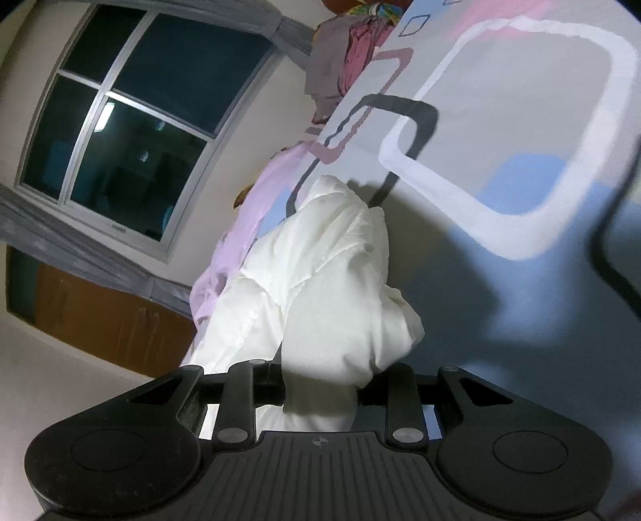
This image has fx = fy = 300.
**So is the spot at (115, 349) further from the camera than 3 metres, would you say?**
No.

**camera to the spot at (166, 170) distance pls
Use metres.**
About 1.706 metres.

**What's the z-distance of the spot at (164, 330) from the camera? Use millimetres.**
About 2148 millimetres.

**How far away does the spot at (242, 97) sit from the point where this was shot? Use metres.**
About 1.582 metres.

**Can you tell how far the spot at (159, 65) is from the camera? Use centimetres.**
About 132.1 centimetres.

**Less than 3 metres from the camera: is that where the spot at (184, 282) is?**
Yes.

